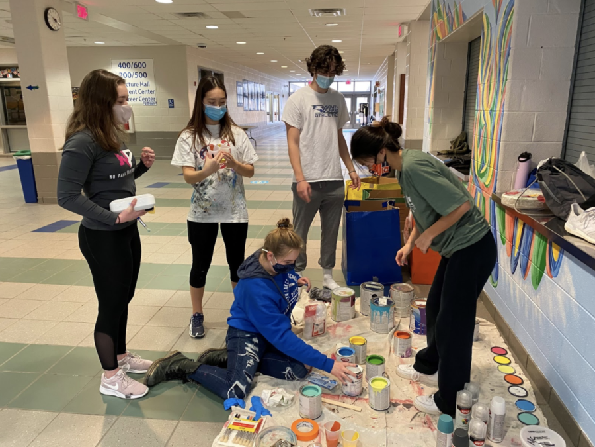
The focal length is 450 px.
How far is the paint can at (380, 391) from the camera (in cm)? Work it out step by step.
Edges: (378, 376), (378, 410)
True size ≈ 15.5 cm
Size in the image = 410 - 376 = 34 px
Depth = focal length * true size / size in the image = 450 * 15.5 / 34 = 205.1 cm
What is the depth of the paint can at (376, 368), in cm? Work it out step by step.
Edges: (368, 355), (368, 382)
True size ≈ 13.1 cm
Size in the image = 382 - 355 = 27 px
Depth = focal length * true size / size in the image = 450 * 13.1 / 27 = 218.3 cm
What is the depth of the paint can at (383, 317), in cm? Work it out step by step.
Edges: (382, 296), (382, 333)
True size ≈ 22.9 cm
Size in the image = 333 - 296 = 37 px
Depth = focal length * true size / size in the image = 450 * 22.9 / 37 = 278.5 cm
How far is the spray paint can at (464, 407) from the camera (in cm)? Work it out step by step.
Edges: (465, 389), (462, 428)
True size ≈ 16.0 cm
Size in the image = sqrt((465 - 462)^2 + (428 - 389)^2) = 39 px
Depth = focal length * true size / size in the image = 450 * 16.0 / 39 = 184.6 cm
